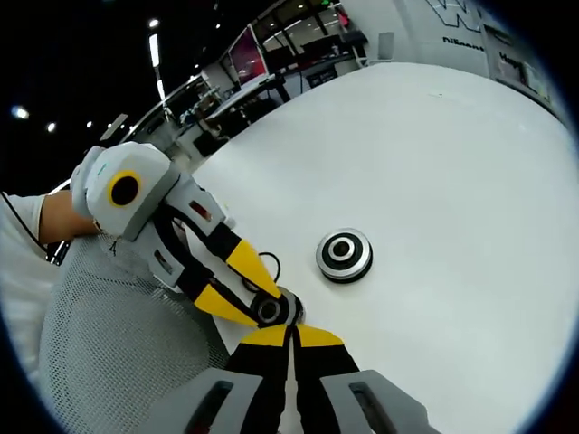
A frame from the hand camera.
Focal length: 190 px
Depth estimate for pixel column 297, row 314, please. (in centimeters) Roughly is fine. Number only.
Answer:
13
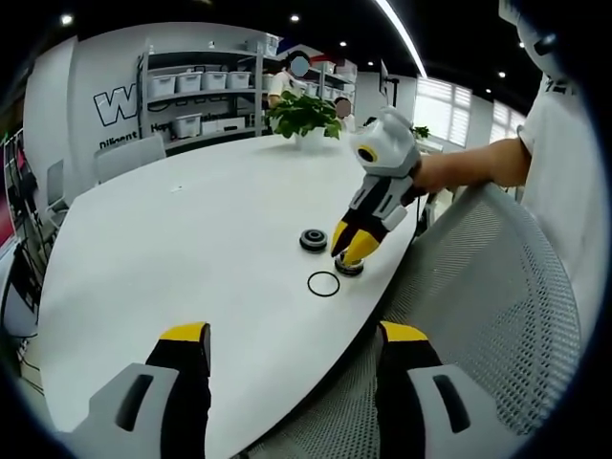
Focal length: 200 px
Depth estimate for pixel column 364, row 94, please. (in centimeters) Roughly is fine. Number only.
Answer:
457
